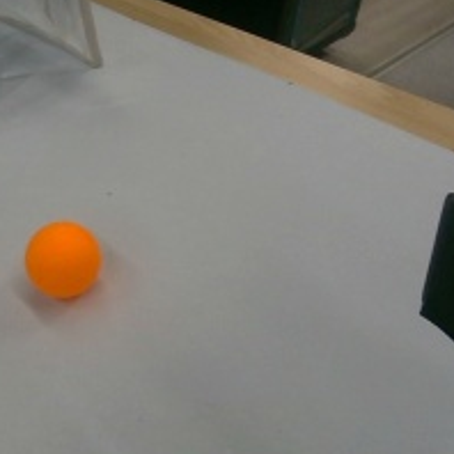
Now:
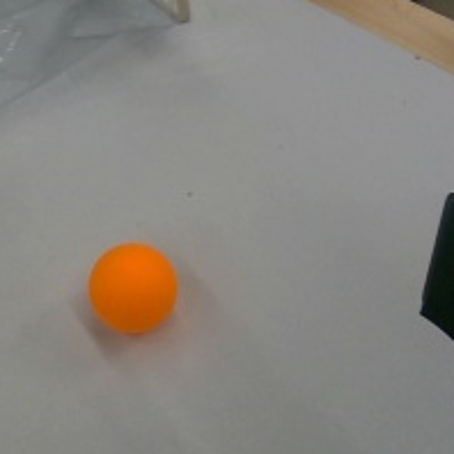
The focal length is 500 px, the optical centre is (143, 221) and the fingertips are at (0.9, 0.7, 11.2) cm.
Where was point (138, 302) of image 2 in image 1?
[68, 267]
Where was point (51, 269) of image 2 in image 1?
out of view
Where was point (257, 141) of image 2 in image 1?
[165, 152]
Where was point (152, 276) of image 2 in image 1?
[79, 247]
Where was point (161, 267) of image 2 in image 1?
[86, 241]
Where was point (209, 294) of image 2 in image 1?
[131, 268]
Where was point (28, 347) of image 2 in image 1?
out of view
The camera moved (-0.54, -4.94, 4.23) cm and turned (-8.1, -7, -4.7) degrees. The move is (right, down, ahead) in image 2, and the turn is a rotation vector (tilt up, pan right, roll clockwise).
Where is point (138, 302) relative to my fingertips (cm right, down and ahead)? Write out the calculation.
Match in image 1: (68, 267)
Lens distortion: small
Corrected for the turn = (68, 267) rotated by (8.1, 7, 4.7) degrees = (129, 192)
Shift in y = 192 - 302 = -110 px
Pixels from centre = 192 - 221 = -29 px
Depth = (focal length * move down - pixels from centre * move ahead) / shift = (500 * (-4.94) - (-29) * 4.23) / (-110) = (-2470 - (-122.67)) / (-110) = -2347.33 / (-110) = 21.3 cm
Right of the camera = (x - centre x) * depth / focal length = (138 - 143) * 21.3 / 500 = -0.2 cm
Down from the camera = (y - centre y) * depth / focal length = (302 - 221) * 21.3 / 500 = 3.5 cm
From the fingertips = (right, down, depth) - fingertips = (-0.2, 3.5, 21.3) - (0.9, 0.7, 11.2) = (-1.1, 2.8, 10.1) cm
Between the fingers? no
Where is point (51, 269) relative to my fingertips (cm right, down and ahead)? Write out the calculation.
Match in image 1: out of view, so can't triangulate
Depth ~ 25.6 cm
Right of the camera = (x - centre x) * depth / focal length = (51 - 143) * 25.6 / 500 = -4.7 cm
Down from the camera = (y - centre y) * depth / focal length = (269 - 221) * 25.6 / 500 = 2.5 cm
From the fingertips = (right, down, depth) - fingertips = (-4.7, 2.5, 25.6) - (0.9, 0.7, 11.2) = (-5.6, 1.8, 14.4) cm
Between the fingers? no
